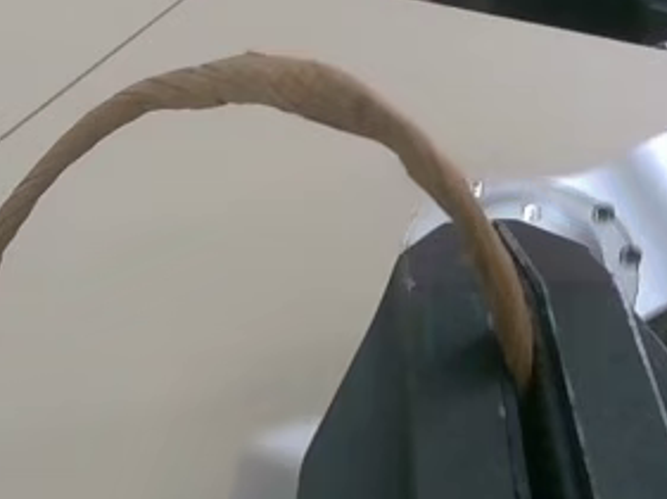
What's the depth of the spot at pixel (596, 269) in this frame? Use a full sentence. The spot at pixel (596, 269) is at a depth of 7.7 centimeters.
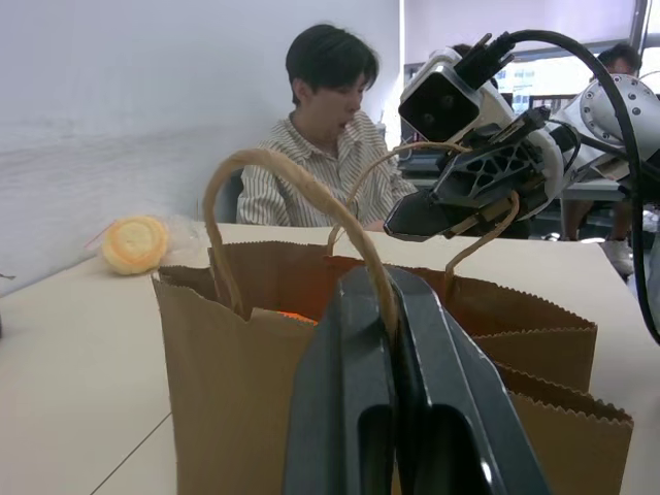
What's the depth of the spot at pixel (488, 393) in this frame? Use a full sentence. The spot at pixel (488, 393) is at a depth of 6.0 centimeters.
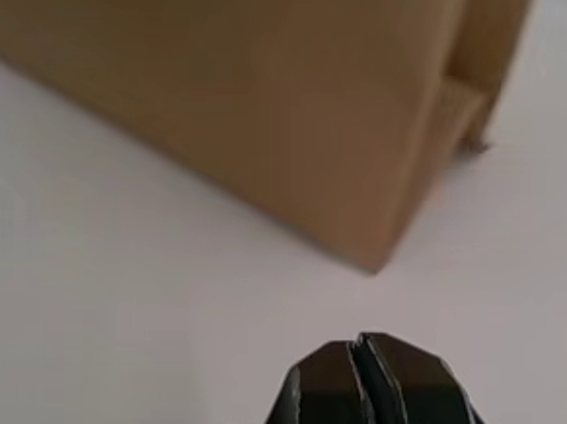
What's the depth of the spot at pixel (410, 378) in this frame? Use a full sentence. The spot at pixel (410, 378) is at a depth of 7.4 centimeters.
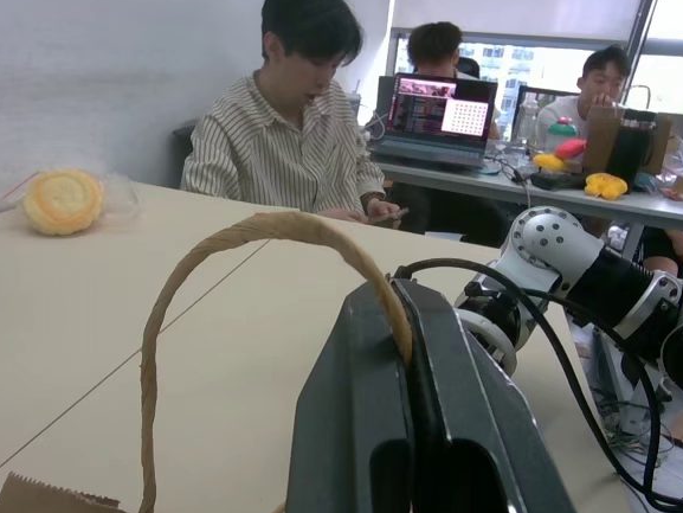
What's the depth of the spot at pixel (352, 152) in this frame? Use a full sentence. The spot at pixel (352, 152) is at a depth of 110.3 centimeters.
